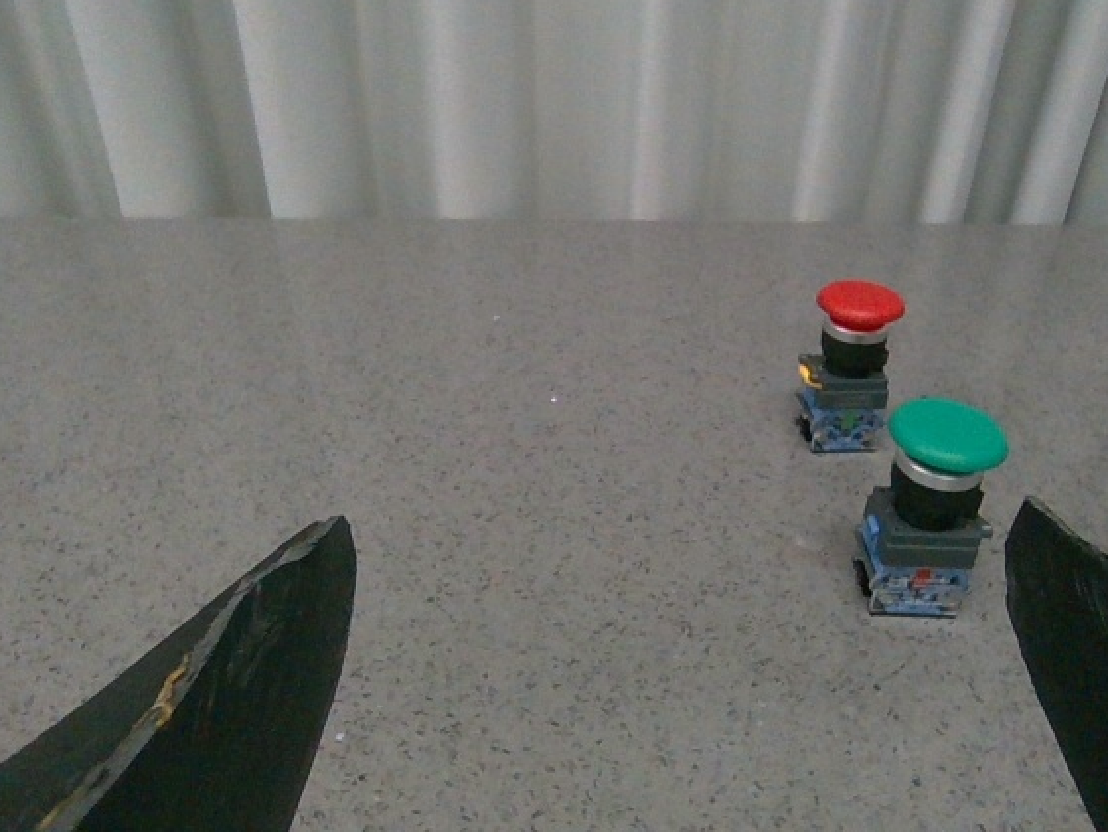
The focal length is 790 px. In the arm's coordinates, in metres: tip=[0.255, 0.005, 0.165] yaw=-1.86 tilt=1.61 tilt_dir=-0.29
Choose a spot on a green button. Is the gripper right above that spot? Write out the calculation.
Green button: pixel (947, 441)
Spot straight below the gripper: below the picture
Gap right in the picture ≈ 0.104 m
Gap up in the picture ≈ 0.128 m
Picture right, in the arm's axes = (cos(yaw), sin(yaw)) = (cos(-1.86), sin(-1.86)) = (-0.285, -0.958)
Picture up, in the arm's axes = (-sin(yaw), cos(yaw)) = (0.958, -0.285)
Move = gap right × picture right + gap up × picture up = 0.104 × (-0.285, -0.958) + 0.128 × (0.958, -0.285) = (0.093, -0.136) m
New position = tip + move = (0.255, 0.005) + (0.093, -0.136) = (0.348, -0.131) m
Distance to move = √(0.093² + (-0.136)²) = 0.165 m
Lined up (within 0.02 m)? 0.165 ≥ 0.02, so no
